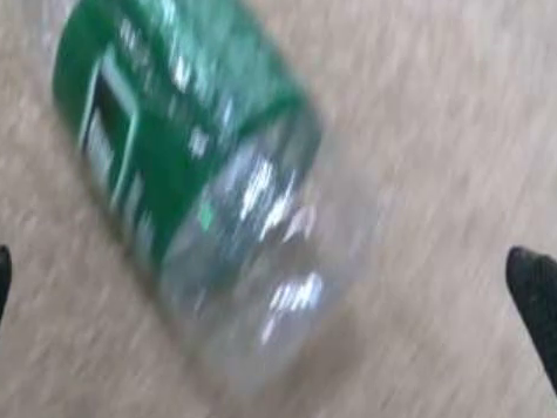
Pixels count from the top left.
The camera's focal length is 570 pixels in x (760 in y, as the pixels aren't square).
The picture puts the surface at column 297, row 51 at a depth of 10 inches.
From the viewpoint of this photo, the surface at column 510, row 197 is 11 inches away.
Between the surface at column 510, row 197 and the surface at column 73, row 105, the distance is 8 inches.
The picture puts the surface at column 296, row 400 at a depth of 8 inches.
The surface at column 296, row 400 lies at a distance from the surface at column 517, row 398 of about 4 inches.
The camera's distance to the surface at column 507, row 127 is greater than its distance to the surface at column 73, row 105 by 5 inches.
